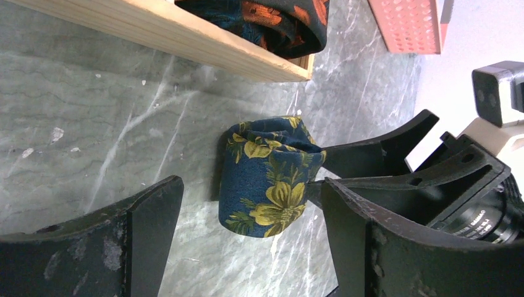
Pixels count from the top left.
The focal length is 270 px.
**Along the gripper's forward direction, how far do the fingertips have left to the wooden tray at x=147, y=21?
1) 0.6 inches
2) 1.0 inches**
2

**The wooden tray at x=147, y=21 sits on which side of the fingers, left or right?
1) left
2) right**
1

